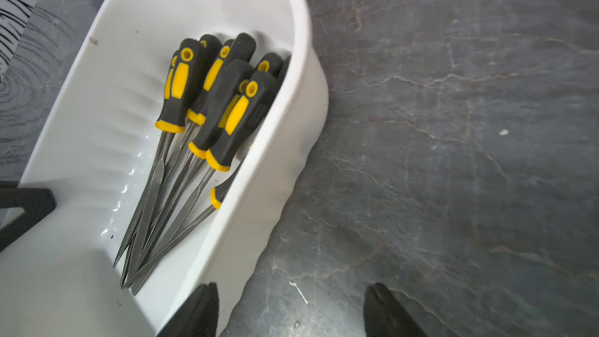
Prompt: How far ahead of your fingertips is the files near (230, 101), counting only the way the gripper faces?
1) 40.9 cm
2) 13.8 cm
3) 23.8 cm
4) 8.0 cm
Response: 4) 8.0 cm

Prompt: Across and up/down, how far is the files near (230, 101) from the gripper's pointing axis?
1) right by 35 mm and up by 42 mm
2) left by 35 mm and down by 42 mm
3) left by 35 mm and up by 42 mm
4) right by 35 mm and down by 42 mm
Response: 3) left by 35 mm and up by 42 mm

